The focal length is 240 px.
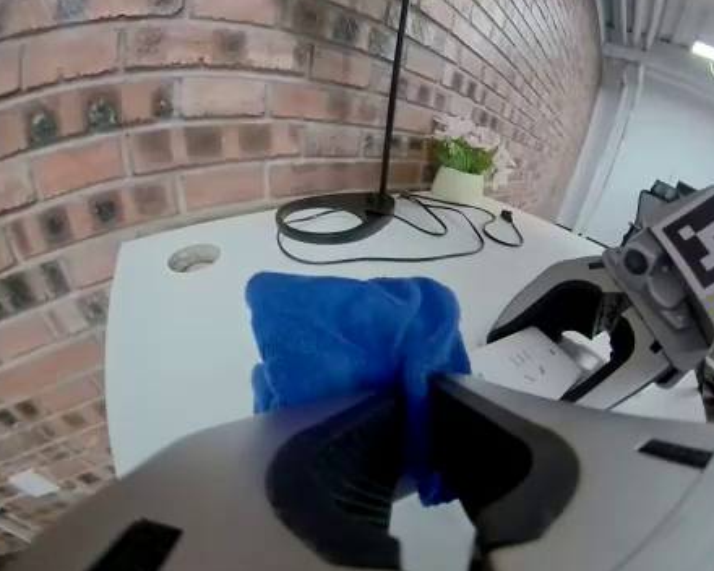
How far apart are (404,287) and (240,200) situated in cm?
32.7

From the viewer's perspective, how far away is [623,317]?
10.1cm

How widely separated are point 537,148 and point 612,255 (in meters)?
1.348

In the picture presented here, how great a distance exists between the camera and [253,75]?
0.826 ft

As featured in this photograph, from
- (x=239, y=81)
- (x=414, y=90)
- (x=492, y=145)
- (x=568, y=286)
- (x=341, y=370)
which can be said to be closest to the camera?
(x=341, y=370)

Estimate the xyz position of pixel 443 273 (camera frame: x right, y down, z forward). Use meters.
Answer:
(0.101, -0.013, 0.273)

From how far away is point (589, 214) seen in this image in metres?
2.173

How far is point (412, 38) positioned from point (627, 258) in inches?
20.14

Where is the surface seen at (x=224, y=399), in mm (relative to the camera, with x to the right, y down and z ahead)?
(-83, 70, 143)

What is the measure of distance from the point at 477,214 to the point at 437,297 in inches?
17.51

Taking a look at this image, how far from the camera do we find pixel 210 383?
0.151 meters

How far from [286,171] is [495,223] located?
0.410 metres

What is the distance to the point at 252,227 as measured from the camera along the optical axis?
0.324 m

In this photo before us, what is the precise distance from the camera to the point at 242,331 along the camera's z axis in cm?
18.8

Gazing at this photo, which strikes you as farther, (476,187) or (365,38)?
(476,187)

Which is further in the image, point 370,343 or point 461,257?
point 461,257

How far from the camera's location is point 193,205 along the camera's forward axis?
30.8 centimetres

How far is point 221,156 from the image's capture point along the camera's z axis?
0.967 feet

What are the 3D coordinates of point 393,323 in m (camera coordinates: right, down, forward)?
(0.016, 0.017, 0.108)

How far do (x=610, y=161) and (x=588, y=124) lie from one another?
1.836 ft

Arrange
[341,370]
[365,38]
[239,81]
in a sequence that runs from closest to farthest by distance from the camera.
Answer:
[341,370] < [239,81] < [365,38]

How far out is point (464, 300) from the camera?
235mm
